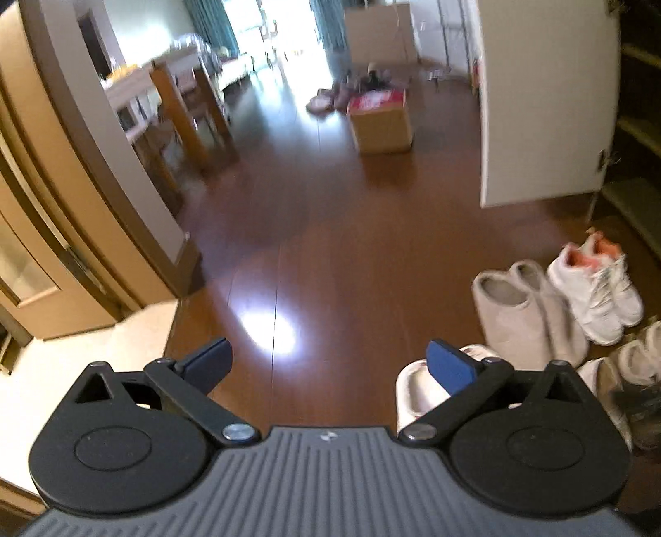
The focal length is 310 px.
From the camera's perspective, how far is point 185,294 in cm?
85.1

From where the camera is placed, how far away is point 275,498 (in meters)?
0.041

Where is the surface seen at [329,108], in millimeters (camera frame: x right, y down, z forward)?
(-20, -974, 1692)

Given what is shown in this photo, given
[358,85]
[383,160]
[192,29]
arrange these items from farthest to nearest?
[192,29] > [358,85] > [383,160]

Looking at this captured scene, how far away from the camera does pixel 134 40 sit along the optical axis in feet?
7.864

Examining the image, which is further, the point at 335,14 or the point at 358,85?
the point at 335,14

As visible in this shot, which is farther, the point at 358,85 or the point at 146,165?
the point at 358,85

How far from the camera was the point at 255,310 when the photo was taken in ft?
2.475

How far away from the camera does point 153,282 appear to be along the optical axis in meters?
0.791

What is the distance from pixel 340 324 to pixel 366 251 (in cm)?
22.5

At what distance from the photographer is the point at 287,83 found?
253.7cm

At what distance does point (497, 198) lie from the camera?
0.624 meters

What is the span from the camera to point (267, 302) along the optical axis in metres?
0.762

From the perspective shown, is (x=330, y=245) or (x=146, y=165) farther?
(x=146, y=165)

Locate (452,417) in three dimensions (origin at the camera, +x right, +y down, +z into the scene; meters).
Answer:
(0.029, 0.036, 0.065)

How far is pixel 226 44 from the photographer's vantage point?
3.895 metres

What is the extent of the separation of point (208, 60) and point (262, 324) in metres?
2.574

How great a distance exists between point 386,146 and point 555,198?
689 mm

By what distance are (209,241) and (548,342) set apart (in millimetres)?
1025

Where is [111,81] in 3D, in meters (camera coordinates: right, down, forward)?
(-1.231, -1.053, 1.141)

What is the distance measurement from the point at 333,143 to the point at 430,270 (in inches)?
33.68

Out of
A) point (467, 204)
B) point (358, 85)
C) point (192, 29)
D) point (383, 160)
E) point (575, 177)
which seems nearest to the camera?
point (575, 177)

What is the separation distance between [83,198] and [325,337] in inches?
27.07
